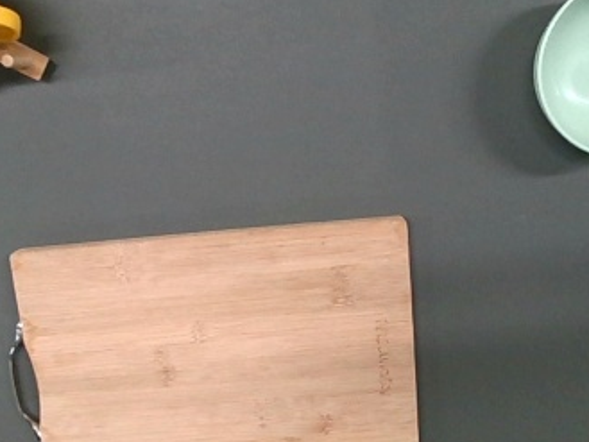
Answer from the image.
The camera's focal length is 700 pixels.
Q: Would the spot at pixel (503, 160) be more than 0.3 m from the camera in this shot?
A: Yes
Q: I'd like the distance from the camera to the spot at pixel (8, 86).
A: 0.560 m
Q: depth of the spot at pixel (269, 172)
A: 0.576 m
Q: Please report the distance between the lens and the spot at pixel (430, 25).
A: 0.557 m
